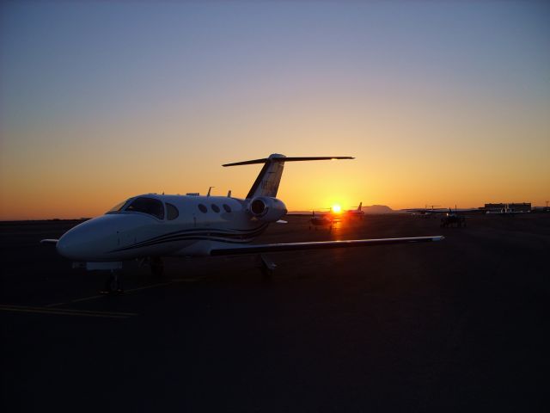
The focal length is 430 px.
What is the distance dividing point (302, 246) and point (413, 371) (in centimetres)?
766

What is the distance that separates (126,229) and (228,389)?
7.04 meters

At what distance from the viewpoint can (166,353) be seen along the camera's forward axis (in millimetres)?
5703

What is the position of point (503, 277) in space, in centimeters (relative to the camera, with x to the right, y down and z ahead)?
(641, 199, 1212)

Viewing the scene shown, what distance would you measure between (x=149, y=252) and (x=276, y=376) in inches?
292

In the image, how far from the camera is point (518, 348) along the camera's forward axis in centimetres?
578

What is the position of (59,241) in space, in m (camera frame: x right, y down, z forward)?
(-4.83, 0.78, 9.68)

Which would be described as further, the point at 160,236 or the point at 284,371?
the point at 160,236

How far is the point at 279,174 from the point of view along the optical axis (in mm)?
17891

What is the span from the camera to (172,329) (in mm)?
6934

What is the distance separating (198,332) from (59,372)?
2143 mm

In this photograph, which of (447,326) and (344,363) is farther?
(447,326)

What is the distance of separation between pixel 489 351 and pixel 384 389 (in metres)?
2.08

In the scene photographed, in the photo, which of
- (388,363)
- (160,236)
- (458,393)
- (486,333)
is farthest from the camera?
(160,236)

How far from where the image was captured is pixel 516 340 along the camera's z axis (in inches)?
242

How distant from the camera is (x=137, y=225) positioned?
10.9 m

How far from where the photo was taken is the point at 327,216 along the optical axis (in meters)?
52.4

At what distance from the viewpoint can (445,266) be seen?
49.0ft

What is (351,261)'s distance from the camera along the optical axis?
695 inches

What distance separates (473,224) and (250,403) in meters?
61.8

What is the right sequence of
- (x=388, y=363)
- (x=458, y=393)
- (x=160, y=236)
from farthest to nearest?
(x=160, y=236)
(x=388, y=363)
(x=458, y=393)

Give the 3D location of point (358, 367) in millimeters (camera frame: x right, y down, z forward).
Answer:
(979, 1883, 5039)

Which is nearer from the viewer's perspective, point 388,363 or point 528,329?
point 388,363
